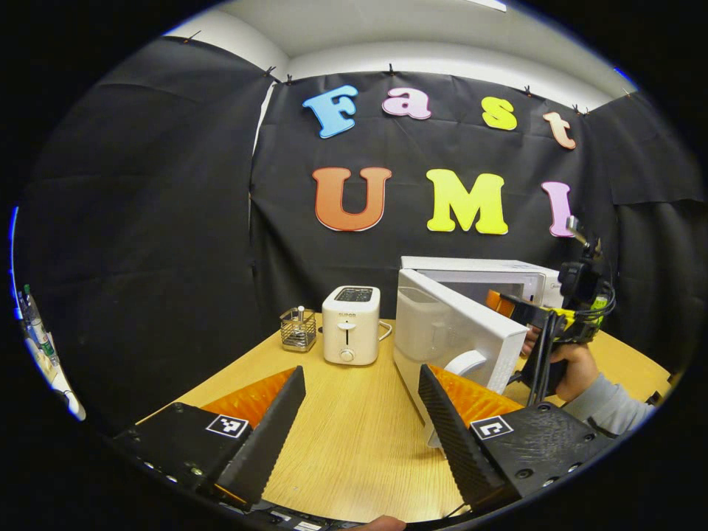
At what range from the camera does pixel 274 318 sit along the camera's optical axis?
3.384 feet

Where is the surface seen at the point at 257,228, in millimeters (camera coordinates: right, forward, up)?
(-431, 982, 185)

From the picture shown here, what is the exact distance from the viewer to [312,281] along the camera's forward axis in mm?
968

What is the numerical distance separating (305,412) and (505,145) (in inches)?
49.55

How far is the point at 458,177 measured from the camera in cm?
83.3

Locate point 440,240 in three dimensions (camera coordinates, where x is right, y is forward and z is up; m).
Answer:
(0.333, 0.862, 0.109)

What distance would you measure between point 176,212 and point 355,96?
97.4cm

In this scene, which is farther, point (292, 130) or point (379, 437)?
point (292, 130)

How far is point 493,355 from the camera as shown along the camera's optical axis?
155mm

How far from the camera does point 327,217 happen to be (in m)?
0.94

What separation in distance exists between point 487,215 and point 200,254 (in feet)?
3.71

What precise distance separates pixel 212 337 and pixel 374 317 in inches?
28.80

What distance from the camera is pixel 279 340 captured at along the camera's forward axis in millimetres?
601

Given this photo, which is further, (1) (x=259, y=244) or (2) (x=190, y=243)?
(1) (x=259, y=244)

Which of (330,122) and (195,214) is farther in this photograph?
(330,122)

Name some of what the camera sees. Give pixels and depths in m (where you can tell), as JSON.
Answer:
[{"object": "open door", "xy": [449, 336]}, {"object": "microwave", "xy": [482, 272]}, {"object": "small wire basket", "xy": [299, 330]}, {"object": "wooden table", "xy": [349, 442], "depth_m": 0.245}, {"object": "white toaster", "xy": [349, 336], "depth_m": 0.466}]

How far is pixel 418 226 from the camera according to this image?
0.88m

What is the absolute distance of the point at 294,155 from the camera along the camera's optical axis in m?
0.93
